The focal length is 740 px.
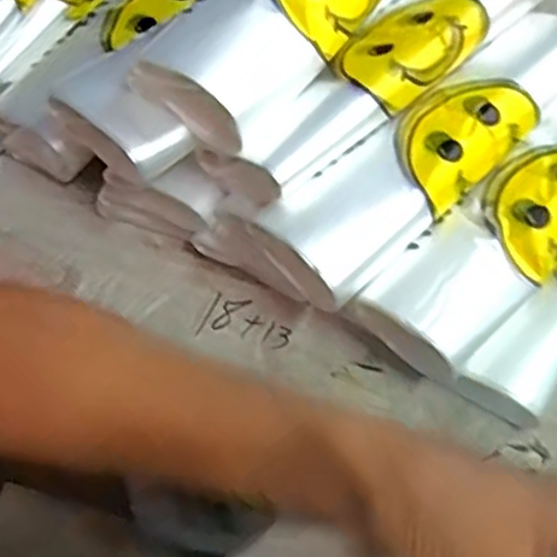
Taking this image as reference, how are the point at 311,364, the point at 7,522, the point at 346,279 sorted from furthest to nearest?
the point at 7,522 → the point at 311,364 → the point at 346,279

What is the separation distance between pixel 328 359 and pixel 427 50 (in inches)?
8.86

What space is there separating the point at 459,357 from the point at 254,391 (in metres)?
0.221

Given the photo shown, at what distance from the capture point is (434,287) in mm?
476

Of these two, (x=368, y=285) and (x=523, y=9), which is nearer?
(x=368, y=285)

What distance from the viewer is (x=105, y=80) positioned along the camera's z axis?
19.54 inches

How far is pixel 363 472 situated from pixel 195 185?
312 millimetres

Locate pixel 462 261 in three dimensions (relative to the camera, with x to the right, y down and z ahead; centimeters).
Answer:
(12.3, -1.1, 49.1)

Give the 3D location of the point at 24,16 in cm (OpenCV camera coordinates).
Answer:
(-21.7, -22.4, 65.9)

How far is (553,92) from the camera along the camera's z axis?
1.809 feet

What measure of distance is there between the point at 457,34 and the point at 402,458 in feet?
1.180

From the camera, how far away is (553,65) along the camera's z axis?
558 millimetres

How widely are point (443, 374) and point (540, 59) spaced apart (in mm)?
257

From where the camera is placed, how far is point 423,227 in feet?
1.619

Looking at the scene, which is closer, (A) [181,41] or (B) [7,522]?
(A) [181,41]

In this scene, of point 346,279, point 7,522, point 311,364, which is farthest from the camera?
point 7,522

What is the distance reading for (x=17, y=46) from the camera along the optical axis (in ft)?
2.154

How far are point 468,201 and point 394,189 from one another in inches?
2.36

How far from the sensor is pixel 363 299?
0.474 m

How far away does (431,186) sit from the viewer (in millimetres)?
493

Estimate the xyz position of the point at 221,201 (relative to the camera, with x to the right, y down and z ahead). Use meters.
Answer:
(-0.040, -0.054, 0.539)

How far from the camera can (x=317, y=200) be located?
48.3cm

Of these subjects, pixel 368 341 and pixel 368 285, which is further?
pixel 368 341
